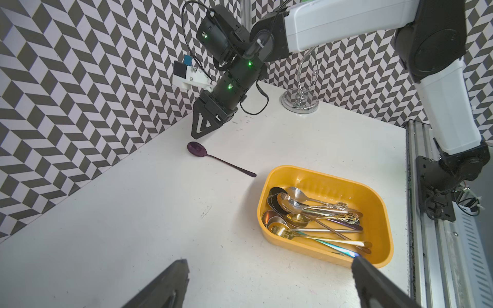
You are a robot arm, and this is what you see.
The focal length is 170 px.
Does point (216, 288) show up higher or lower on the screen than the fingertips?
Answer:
lower
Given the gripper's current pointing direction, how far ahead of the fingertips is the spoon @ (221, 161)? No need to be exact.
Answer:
0.36 metres
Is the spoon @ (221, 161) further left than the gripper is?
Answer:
yes
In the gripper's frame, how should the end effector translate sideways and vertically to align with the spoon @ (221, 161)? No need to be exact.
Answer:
left 0.10 metres, then down 0.13 metres
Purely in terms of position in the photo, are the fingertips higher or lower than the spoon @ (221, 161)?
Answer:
lower
